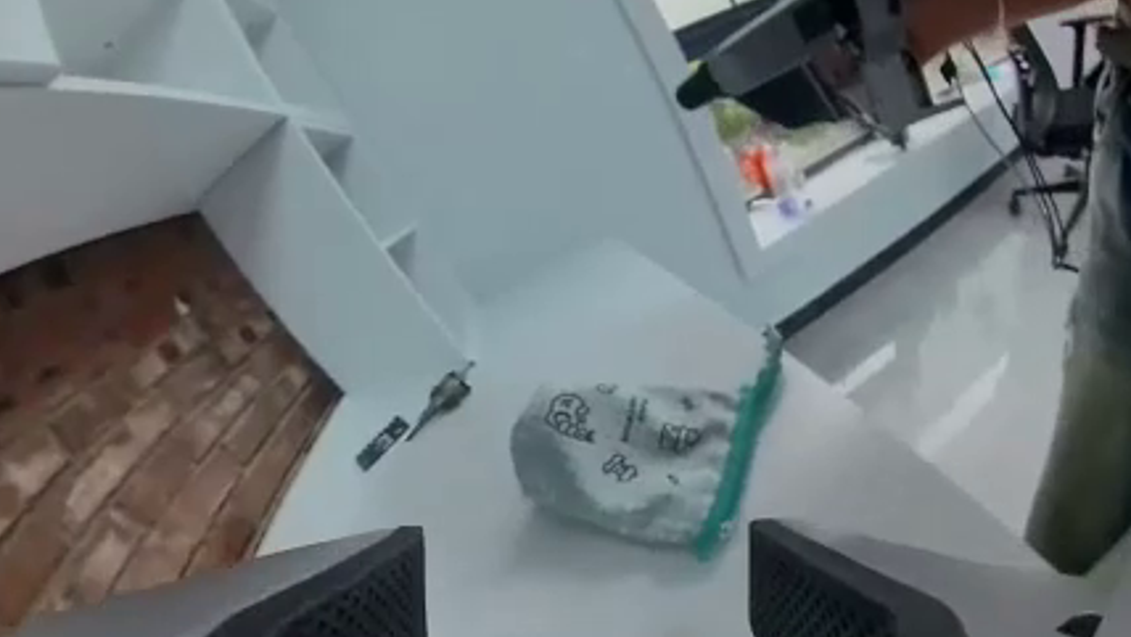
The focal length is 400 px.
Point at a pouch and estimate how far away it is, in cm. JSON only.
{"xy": [624, 453], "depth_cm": 29.3}
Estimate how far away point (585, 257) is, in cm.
87.9
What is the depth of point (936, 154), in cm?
127.2
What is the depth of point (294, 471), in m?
0.56
